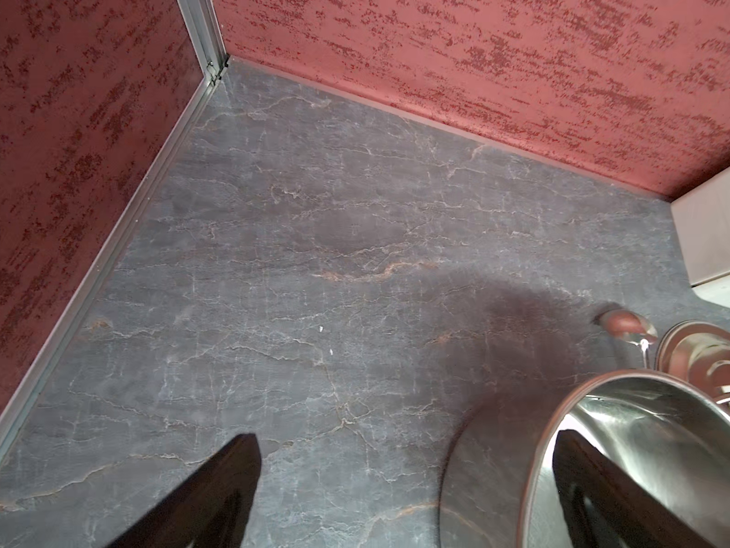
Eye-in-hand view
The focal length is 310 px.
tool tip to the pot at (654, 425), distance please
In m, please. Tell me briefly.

The pot at (654, 425) sits 0.364 meters from the gripper's fingertips.

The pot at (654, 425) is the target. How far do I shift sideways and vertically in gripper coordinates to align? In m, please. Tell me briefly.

You'd move 0.263 meters right and 0.194 meters down.

